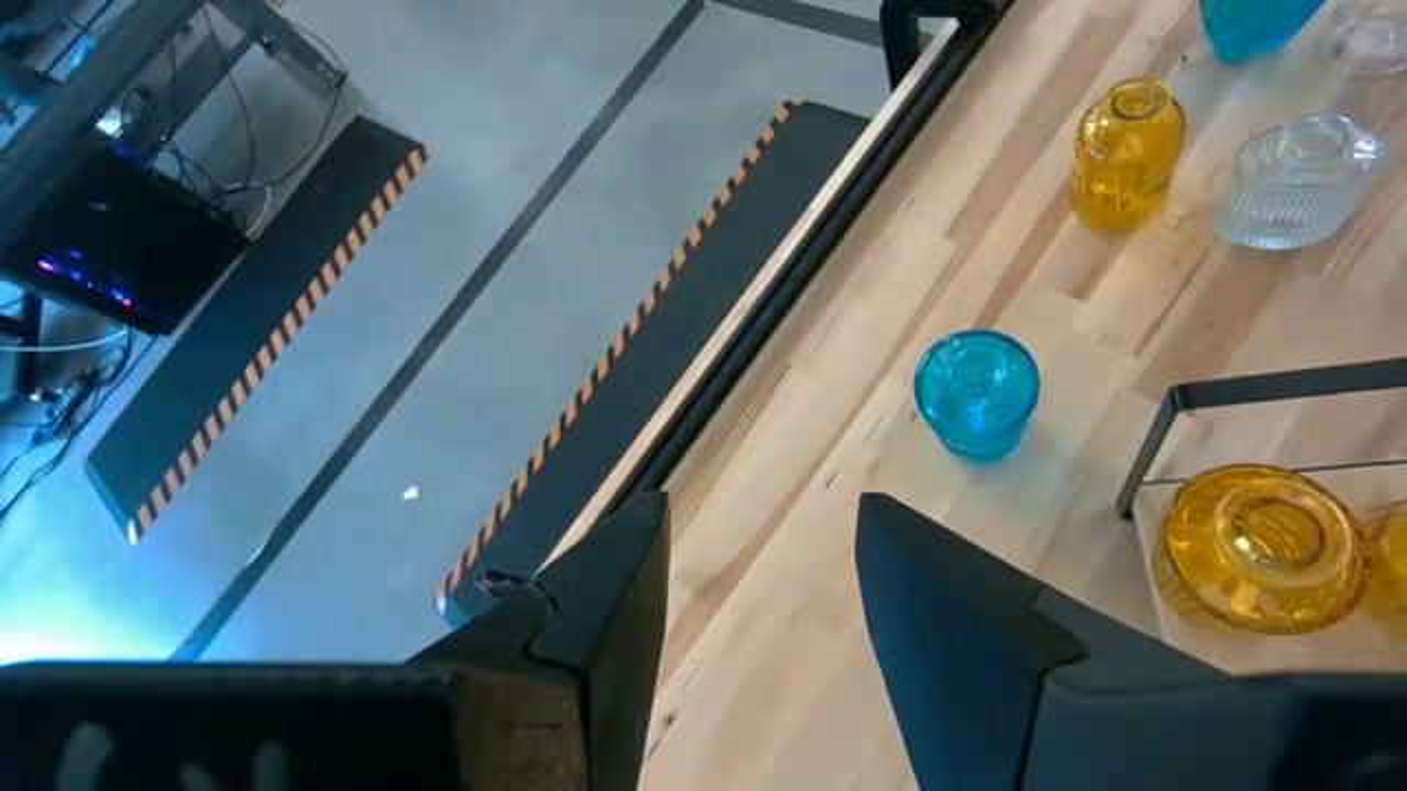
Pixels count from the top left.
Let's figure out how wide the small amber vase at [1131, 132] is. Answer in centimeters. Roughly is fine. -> Something like 6 centimeters.
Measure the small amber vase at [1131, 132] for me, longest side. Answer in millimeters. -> Somewhere around 102 millimeters.
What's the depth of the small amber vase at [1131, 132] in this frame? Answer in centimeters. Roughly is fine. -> Somewhere near 43 centimeters.
